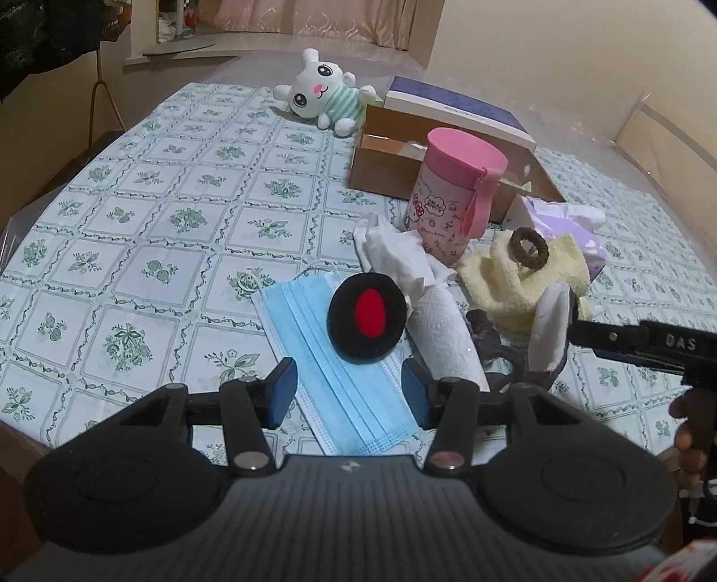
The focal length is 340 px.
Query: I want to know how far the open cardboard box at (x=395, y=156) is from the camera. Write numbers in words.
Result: Sixteen inches
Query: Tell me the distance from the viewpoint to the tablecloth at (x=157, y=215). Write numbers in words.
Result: Fourteen inches
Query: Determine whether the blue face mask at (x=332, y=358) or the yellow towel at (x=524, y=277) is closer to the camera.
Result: The blue face mask
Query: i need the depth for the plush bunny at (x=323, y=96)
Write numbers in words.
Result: Twenty-one inches
